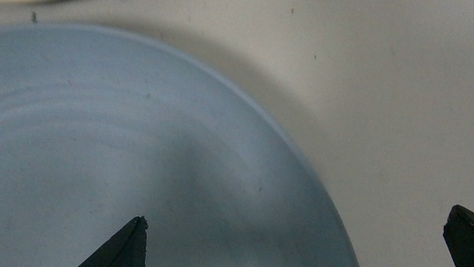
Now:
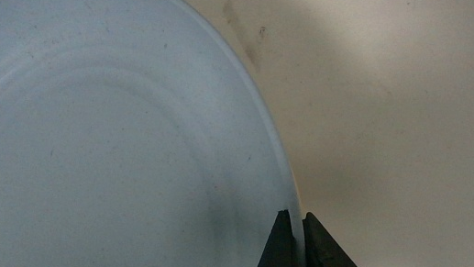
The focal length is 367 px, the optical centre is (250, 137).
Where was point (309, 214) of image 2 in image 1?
on the gripper
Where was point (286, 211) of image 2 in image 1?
on the gripper
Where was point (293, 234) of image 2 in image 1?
on the gripper
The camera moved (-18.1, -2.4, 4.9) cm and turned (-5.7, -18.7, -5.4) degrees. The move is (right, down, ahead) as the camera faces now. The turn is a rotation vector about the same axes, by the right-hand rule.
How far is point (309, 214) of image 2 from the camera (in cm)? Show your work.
Match in image 1: it moves with the camera, so can't triangulate
Estimated depth ≈ 9.5 cm
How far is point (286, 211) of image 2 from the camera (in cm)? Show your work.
Match in image 1: it moves with the camera, so can't triangulate
Estimated depth ≈ 9.4 cm
